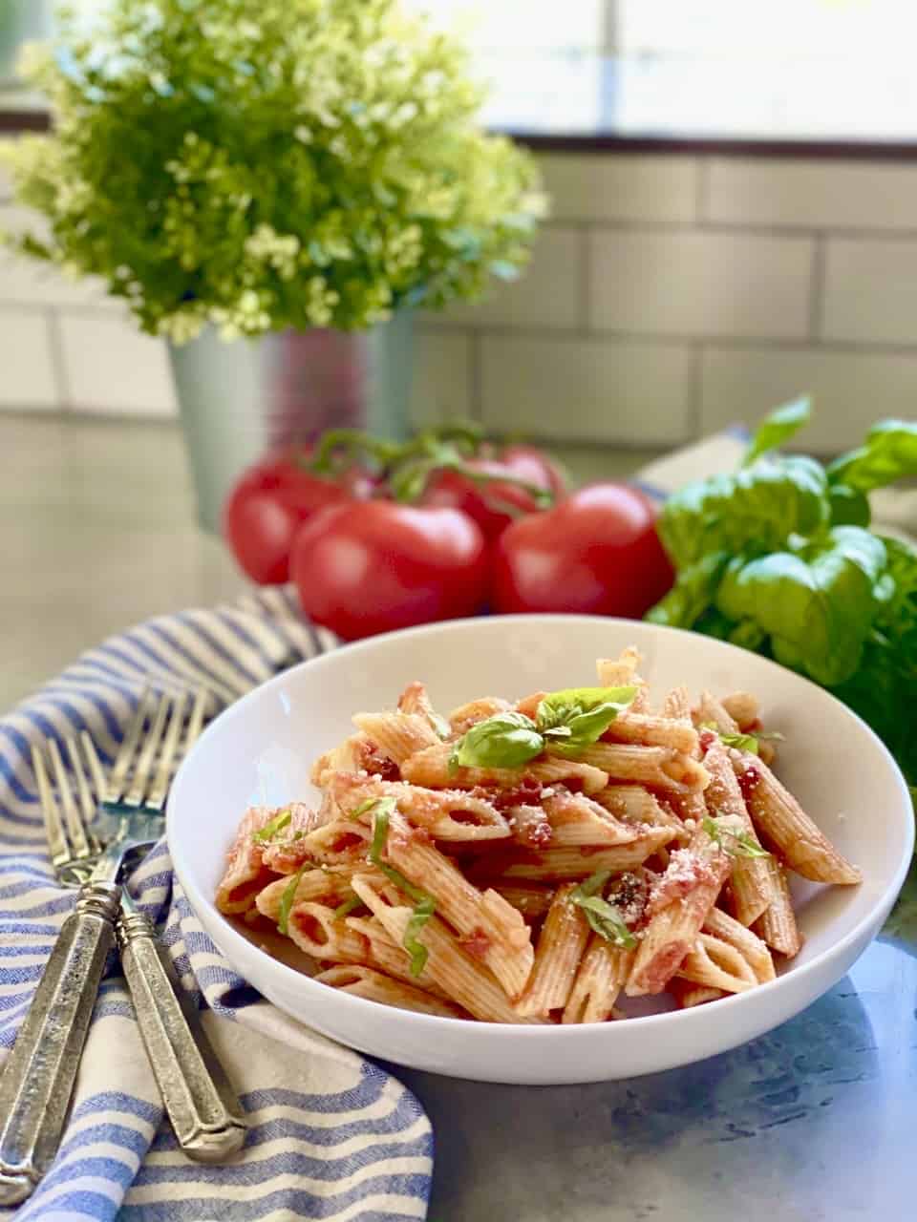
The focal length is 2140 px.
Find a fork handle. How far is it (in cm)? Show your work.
Location: (179, 1048)
Edge pixels: (122, 907), (223, 1159)
Size in the image = √((223 - 122)² + (1159 - 907)²) = 271 px
Actual size ≈ 7.8 cm
Distance from the camera = focal length · actual size / size in the image = 2140 · 7.8 / 271 = 61.6 cm
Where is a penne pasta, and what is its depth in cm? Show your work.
Location: (540, 853)
Edge pixels: (222, 877), (823, 838)
Size in the image = √((823 - 222)² + (877 - 838)²) = 602 px
Actual size ≈ 17.6 cm
Distance from the camera = focal length · actual size / size in the image = 2140 · 17.6 / 602 = 62.6 cm
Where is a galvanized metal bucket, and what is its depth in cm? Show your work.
Location: (284, 395)
Edge pixels: (183, 427), (409, 353)
Size in the image = √((409 - 183)² + (427 - 353)²) = 238 px
Actual size ≈ 10.6 cm
Distance from the camera = focal length · actual size / size in the image = 2140 · 10.6 / 238 = 95.3 cm
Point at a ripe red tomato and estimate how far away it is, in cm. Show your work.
Location: (388, 567)
Edge pixels: (290, 570), (485, 562)
Size in the image = √((485 - 290)² + (570 - 562)²) = 195 px
Actual size ≈ 7.8 cm
Distance from the camera = focal length · actual size / size in the image = 2140 · 7.8 / 195 = 85.6 cm
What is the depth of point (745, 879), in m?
0.633
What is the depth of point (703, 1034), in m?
0.581
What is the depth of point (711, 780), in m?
0.649
